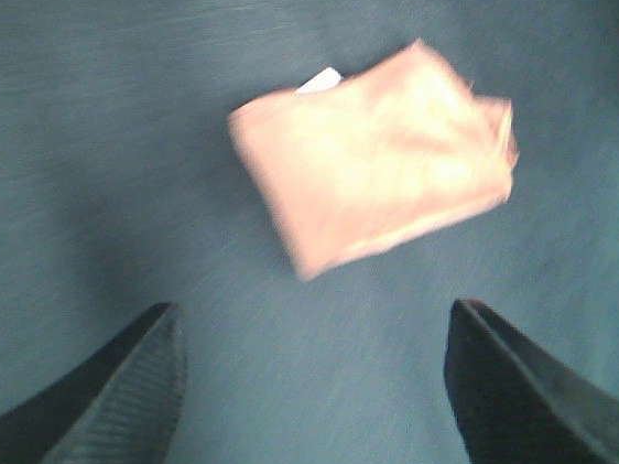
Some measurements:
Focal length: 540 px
How far into the scene is the spot at pixel (481, 453), counting from the camera?
=> Approximately 0.105 meters.
Where along the depth axis is the spot at pixel (284, 77), counting from the camera?
=> Approximately 0.389 meters.
How far away from the viewer does the spot at pixel (595, 360) sit?
=> Approximately 0.448 meters.
Quick check: how far is the spot at pixel (284, 77) from the spot at pixel (197, 271)?
=> Approximately 0.151 meters.
What's the spatial distance between the spot at pixel (481, 453) and the spot at pixel (397, 297)?
=> Approximately 0.303 meters.
dist the spot at pixel (595, 360) to the spot at pixel (329, 215)?
=> Approximately 0.257 meters.
Taking 0.28 meters as the threshold, is the spot at pixel (329, 215) beyond it from the camera? Reply YES or NO.
=> YES.
